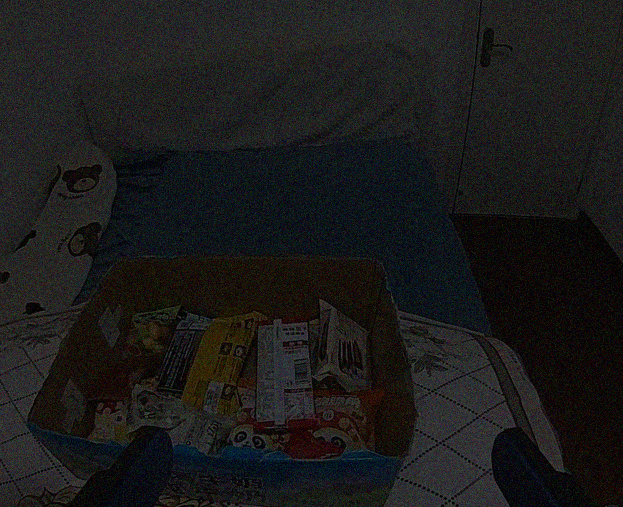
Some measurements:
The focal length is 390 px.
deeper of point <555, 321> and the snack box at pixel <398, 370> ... point <555, 321>
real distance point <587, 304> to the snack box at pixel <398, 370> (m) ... 1.62
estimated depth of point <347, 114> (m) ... 1.56
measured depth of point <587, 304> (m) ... 1.45
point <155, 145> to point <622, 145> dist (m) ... 2.25
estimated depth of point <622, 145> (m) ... 1.47
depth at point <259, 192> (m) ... 1.35
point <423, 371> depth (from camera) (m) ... 0.43
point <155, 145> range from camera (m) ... 1.61
